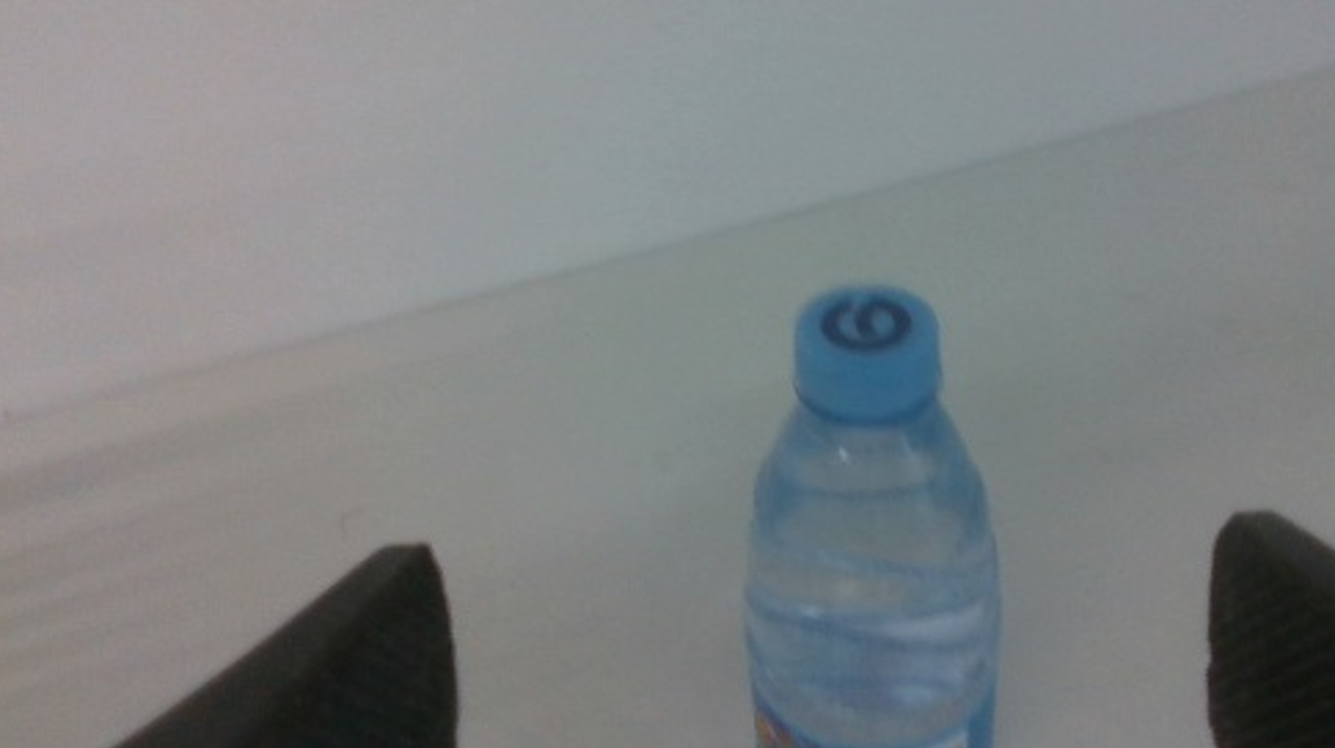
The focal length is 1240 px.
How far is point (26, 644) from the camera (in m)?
0.437
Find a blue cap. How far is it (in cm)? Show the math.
Pixel: (865, 328)
Opposite edges: (796, 354), (937, 354)
Size in the image = 937 − 796 = 141 px
True size ≈ 3.2 cm
Distance = focal length × true size / size in the image = 1240 × 3.2 / 141 = 28.1 cm
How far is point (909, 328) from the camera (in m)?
0.284
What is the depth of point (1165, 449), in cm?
49.8
